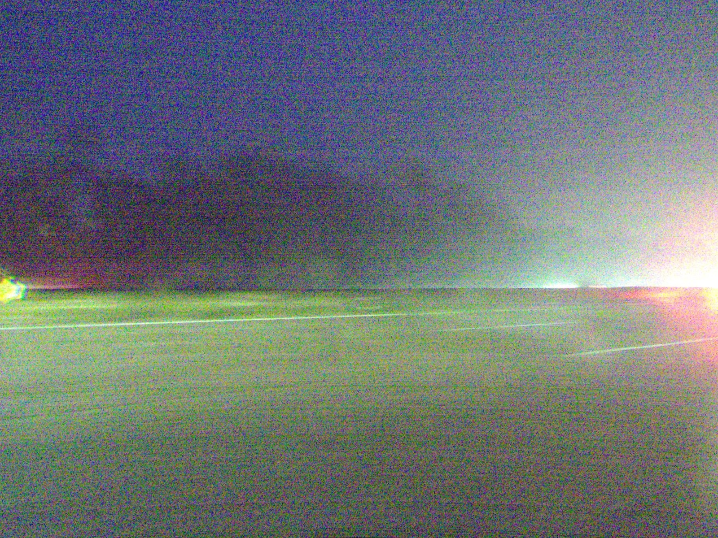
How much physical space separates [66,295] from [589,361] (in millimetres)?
12390

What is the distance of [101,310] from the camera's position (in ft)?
39.1

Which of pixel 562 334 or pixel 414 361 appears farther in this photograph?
pixel 562 334

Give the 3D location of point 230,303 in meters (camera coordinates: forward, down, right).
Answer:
(13.74, 1.03, -3.97)

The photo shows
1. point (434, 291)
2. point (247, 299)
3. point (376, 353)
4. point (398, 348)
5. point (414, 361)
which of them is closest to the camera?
point (414, 361)

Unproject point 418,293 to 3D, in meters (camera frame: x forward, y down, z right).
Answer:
(17.50, 0.92, 2.36)

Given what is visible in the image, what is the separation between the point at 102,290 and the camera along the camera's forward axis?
39.6 ft

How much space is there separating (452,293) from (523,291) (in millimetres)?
4323

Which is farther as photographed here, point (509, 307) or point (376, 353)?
point (509, 307)

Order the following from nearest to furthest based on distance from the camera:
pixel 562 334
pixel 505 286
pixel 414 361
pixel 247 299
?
pixel 414 361 < pixel 562 334 < pixel 247 299 < pixel 505 286

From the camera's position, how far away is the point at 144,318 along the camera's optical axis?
12.2m

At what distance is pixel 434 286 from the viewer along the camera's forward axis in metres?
17.8

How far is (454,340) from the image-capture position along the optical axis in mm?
9611

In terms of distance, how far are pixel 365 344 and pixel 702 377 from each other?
18.0 ft

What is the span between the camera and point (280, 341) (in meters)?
8.91

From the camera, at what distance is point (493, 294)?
1966cm

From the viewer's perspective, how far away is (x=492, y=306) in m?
18.6

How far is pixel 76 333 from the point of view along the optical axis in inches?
364

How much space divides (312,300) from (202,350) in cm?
734

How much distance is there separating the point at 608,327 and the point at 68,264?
3657cm

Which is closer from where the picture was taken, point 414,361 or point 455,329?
point 414,361

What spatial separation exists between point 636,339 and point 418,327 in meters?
5.04

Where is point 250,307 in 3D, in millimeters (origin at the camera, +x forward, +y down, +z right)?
(14009, 1160, -3440)
